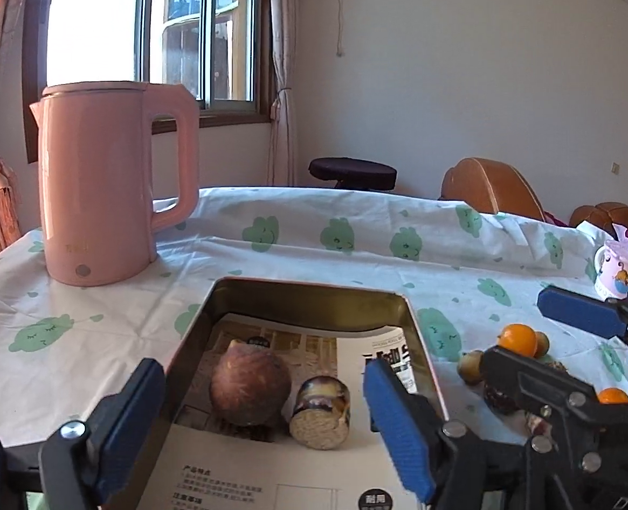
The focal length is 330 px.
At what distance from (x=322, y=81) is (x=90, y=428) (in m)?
2.67

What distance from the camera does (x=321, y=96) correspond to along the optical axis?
2382mm

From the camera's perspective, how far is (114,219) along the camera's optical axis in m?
0.29

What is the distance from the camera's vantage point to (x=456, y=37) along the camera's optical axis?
1.94 metres

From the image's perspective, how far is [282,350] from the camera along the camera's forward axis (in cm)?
24.3

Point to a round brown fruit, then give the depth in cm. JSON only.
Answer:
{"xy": [249, 390], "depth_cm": 15.3}

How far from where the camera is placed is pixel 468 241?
43.7 cm

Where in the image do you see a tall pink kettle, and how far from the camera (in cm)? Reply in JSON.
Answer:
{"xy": [111, 189], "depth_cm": 28.0}

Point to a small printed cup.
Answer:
[618, 270]

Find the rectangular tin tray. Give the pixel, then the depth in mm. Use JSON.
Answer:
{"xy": [309, 289], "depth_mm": 251}

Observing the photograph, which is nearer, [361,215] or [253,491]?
[253,491]

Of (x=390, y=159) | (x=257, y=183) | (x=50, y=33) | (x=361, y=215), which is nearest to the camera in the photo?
(x=361, y=215)

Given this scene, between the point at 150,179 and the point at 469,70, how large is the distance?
2.56 m

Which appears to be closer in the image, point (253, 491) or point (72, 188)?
point (253, 491)

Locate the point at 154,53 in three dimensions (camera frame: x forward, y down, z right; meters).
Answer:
(1.201, -0.972, -0.697)

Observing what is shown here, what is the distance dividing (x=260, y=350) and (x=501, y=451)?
0.13 m

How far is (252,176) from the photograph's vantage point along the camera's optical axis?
217.8 centimetres

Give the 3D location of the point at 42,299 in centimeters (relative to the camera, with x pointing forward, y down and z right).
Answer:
(24.9, 4.2, -27.4)

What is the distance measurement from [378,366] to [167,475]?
0.417 ft

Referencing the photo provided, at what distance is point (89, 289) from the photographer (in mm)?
282

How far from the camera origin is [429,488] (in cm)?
6.0
